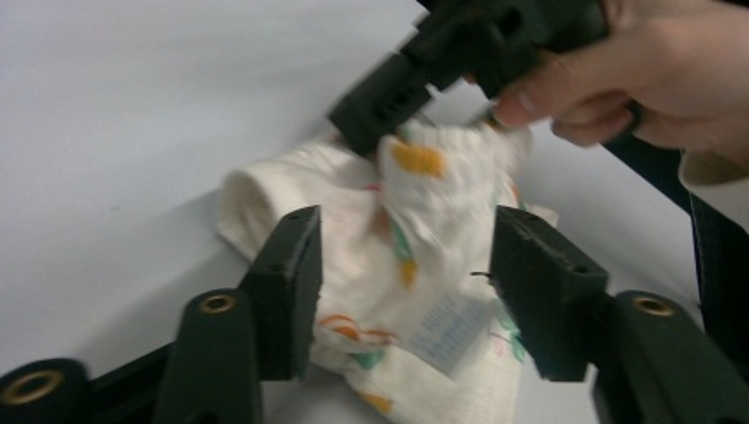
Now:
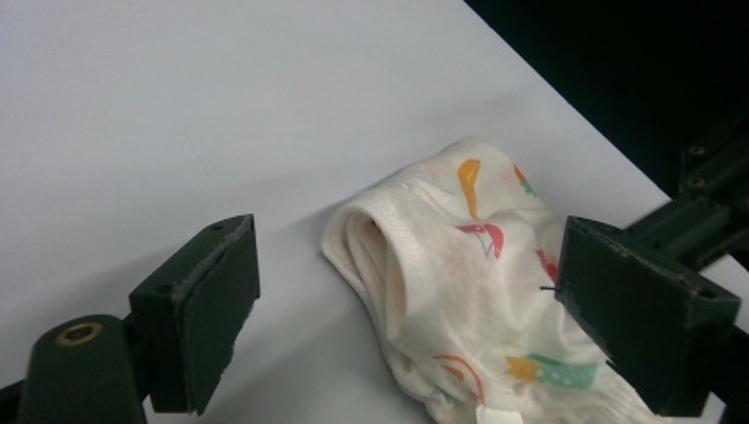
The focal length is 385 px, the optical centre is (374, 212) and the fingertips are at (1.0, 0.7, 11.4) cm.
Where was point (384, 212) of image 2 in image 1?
[268, 170]
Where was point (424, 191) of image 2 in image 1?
[323, 157]
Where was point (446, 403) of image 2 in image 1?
[360, 370]
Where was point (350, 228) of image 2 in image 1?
[246, 204]
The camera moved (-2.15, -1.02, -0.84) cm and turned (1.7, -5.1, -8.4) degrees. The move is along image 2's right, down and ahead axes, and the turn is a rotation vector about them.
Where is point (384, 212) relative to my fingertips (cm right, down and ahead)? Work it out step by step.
Match in image 1: (268, 170)
Lens distortion: small
Without the rotation = (268, 170) rotated by (-1.7, 5.1, 8.4) degrees = (310, 170)
Parallax in x = 310 - 384 = -74 px
Pixels from centre = 310 - 374 = -64 px
Depth = (focal length × move right - pixels from centre × move ahead) / parallax = (385 × (-2.15) - (-64) × (-0.84)) / (-74) = (-827.75 - 53.76) / (-74) = -881.51 / (-74) = 11.9 cm
Right of the camera = (x - centre x) × depth / focal length = (384 - 374) × 11.9 / 385 = 0.3 cm
Down from the camera = (y - centre y) × depth / focal length = (212 - 212) × 11.9 / 385 = 0.0 cm
Offset = (right, down, depth) - fingertips = (0.3, 0.0, 11.9) - (1.0, 0.7, 11.4) = (-0.7, -0.7, 0.5) cm
If I closed now, would that point be between the fingertips? maybe
